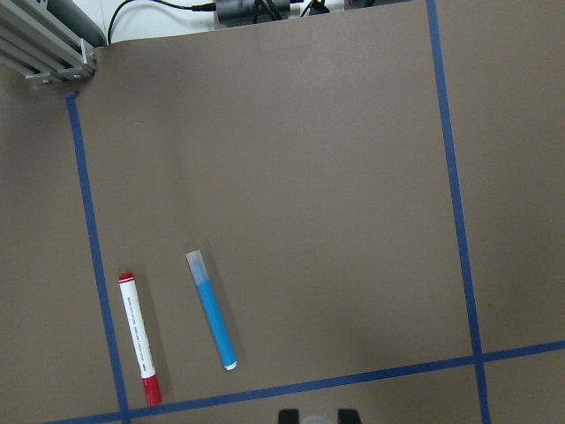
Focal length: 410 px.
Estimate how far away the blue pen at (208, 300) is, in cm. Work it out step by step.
True size ≈ 13.2 cm
Edges: (192, 251), (231, 368)
Size in pixels = sqrt((231 - 192)^2 + (368 - 251)^2) = 123 px
Distance = focal length * true size / size in pixels = 410 * 13.2 / 123 = 44.0 cm
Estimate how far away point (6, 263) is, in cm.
43.6
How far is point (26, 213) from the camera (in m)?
0.435
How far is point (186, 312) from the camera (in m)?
0.440
